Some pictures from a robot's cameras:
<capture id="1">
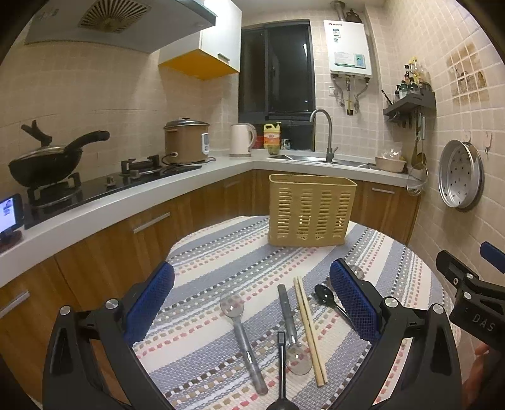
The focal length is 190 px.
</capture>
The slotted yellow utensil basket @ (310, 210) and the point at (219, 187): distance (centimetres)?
53.6 centimetres

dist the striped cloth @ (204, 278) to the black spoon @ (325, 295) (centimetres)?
21.1 centimetres

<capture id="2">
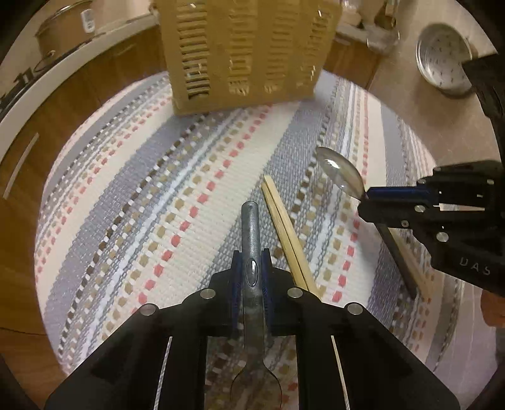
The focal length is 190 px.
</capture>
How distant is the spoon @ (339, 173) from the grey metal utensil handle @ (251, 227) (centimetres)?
7.6 centimetres

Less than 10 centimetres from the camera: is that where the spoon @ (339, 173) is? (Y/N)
N

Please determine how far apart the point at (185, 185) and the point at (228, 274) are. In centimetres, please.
9.1 centimetres

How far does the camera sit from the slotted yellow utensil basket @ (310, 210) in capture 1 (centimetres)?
39.2 centimetres

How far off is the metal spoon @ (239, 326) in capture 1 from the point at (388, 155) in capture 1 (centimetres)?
132.8 centimetres

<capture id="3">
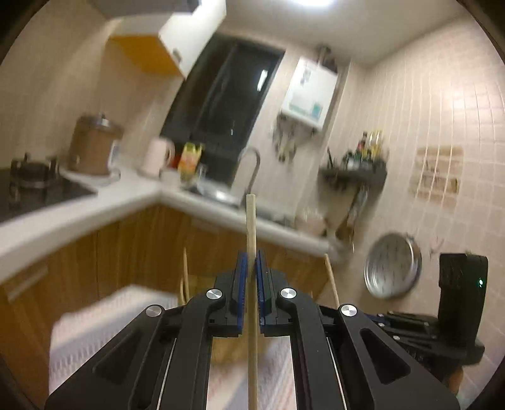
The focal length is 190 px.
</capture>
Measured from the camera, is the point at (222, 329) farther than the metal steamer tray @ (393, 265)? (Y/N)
N

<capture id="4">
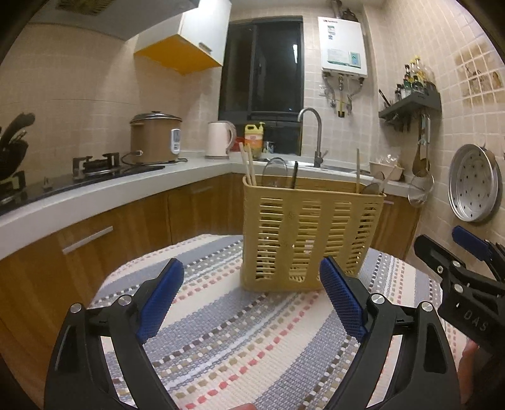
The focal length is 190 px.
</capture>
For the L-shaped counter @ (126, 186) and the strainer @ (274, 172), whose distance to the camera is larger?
the L-shaped counter

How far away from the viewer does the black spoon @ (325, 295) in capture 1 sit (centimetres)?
27.2 centimetres

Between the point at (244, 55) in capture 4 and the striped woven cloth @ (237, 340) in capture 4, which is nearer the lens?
the striped woven cloth @ (237, 340) in capture 4

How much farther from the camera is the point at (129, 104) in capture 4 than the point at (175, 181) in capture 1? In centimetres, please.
28.7 centimetres

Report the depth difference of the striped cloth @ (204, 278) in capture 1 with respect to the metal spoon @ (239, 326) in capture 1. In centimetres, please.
9.3 centimetres

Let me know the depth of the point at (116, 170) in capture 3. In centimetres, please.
86.6 centimetres

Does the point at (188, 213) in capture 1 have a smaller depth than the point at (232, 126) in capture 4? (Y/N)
Y

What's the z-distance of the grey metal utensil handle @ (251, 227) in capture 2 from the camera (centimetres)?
13.8 centimetres

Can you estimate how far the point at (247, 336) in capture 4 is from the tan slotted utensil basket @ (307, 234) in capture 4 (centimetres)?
13.9 centimetres

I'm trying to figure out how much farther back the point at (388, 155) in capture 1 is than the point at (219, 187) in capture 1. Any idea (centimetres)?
19.0 centimetres

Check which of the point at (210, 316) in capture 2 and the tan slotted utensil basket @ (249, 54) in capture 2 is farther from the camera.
the tan slotted utensil basket @ (249, 54) in capture 2

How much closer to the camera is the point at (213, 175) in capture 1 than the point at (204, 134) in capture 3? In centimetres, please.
70.9 centimetres

